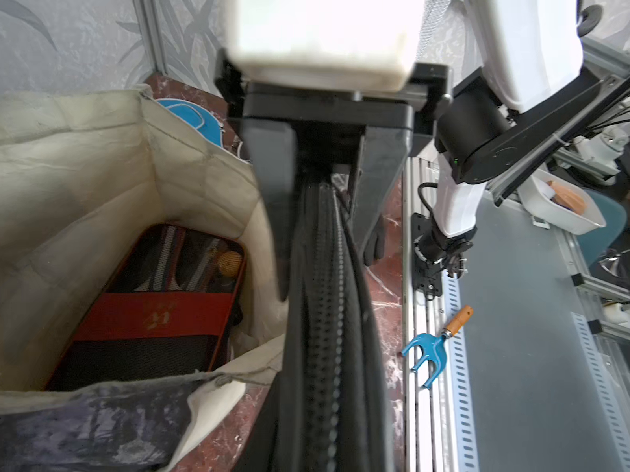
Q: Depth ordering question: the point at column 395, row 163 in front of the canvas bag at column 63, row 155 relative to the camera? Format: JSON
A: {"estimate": true}
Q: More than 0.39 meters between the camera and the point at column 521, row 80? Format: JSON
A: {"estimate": false}
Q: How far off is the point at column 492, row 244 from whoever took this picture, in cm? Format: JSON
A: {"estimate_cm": 70.2}
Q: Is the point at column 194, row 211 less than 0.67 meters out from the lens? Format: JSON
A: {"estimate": true}
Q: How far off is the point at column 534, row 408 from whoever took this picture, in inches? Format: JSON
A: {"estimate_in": 20.3}
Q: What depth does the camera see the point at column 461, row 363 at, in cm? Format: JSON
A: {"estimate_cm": 52.2}
